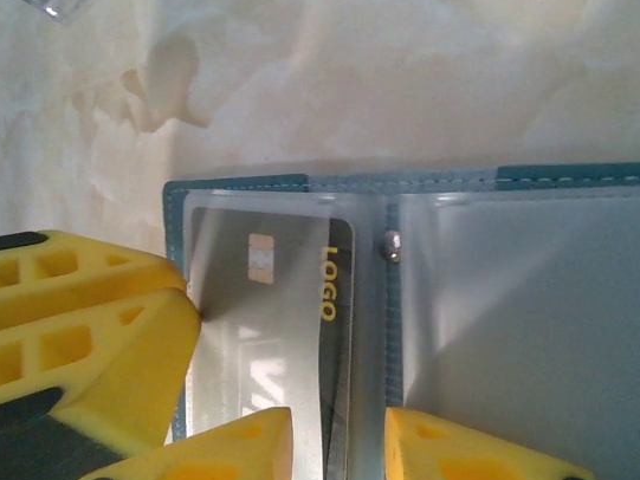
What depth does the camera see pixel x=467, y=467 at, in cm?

6.8 cm.

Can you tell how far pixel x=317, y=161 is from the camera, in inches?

4.3 in.

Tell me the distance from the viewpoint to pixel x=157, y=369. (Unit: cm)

10.8 cm.

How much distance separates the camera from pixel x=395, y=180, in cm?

9.5 cm.

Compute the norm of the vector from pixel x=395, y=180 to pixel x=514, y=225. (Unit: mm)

27 mm.

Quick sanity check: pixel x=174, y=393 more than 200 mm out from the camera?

No.

